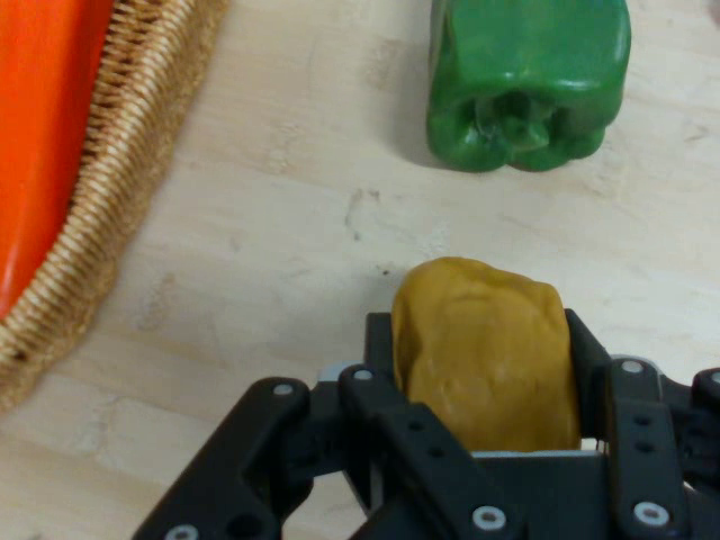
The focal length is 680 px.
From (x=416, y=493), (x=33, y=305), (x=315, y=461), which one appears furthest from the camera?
(x=33, y=305)

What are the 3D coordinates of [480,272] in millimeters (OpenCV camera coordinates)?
(33, 1, 186)

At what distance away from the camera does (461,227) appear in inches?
10.01

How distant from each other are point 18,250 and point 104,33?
9.2cm

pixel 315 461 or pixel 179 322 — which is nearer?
pixel 315 461

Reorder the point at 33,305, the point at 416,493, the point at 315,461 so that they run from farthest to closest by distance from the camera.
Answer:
the point at 33,305 > the point at 315,461 > the point at 416,493

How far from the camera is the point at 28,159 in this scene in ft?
0.763

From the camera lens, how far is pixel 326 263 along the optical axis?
0.252 meters

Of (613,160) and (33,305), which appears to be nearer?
(33,305)

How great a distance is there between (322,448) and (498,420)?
4.1 centimetres

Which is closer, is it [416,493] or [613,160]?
[416,493]

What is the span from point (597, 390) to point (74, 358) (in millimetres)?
180

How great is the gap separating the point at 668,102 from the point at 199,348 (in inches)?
7.92

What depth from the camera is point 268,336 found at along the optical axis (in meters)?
0.244

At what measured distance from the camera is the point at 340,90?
0.902ft

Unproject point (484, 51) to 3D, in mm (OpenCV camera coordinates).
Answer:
(38, -67, 209)

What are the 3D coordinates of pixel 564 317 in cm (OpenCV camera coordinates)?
(5.1, 1.2, 17.2)

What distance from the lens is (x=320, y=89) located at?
0.904ft

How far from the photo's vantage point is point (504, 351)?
16.2 centimetres

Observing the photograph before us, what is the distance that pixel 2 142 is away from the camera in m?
0.234

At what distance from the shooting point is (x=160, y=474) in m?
0.231

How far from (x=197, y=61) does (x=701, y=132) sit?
19.7 cm

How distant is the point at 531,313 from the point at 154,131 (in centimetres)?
15.9
